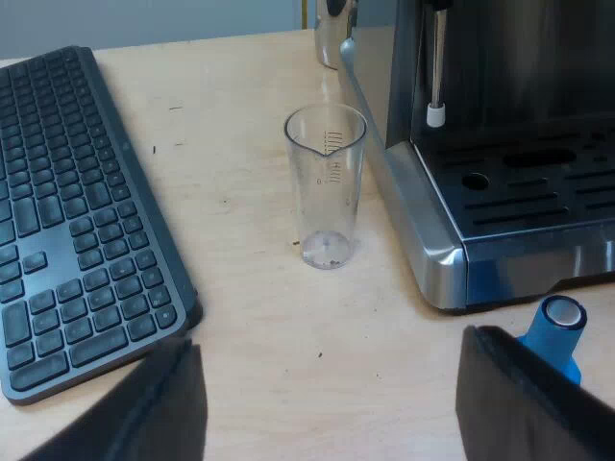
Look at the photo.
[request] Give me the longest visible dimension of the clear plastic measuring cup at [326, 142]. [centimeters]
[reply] 12.0 cm
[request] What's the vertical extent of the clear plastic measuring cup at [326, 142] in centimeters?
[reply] 11.3 cm
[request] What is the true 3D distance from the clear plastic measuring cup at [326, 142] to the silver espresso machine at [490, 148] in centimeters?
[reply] 13.0 cm
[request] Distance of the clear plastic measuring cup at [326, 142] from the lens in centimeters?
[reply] 40.5 cm
